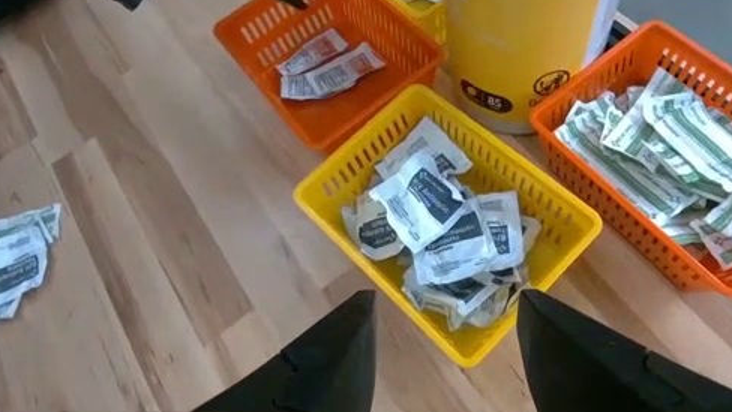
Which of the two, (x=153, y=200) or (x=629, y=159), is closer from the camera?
(x=629, y=159)

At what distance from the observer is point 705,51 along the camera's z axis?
11.15 inches

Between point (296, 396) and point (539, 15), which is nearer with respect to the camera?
point (296, 396)

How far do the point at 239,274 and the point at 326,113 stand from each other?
0.144m

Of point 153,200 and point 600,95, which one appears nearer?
point 600,95

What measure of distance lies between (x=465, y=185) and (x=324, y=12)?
20.4 centimetres

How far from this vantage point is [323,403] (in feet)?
0.203

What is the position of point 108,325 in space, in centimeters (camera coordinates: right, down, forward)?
(-18.7, 8.8, 36.6)

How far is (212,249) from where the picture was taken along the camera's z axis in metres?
0.373

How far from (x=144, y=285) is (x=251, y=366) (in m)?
0.110

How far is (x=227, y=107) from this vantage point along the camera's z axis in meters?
0.430

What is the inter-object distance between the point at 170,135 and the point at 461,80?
253 millimetres

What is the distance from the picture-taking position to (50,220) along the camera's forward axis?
41.8cm

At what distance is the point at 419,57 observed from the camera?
0.355 metres

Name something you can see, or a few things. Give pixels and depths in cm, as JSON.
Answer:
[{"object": "yellow basket", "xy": [557, 225], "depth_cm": 29.0}]

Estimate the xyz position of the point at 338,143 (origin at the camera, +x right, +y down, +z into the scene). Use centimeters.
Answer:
(-1.7, -4.1, 32.3)

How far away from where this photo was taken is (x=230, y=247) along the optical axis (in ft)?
1.215

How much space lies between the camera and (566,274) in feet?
0.995
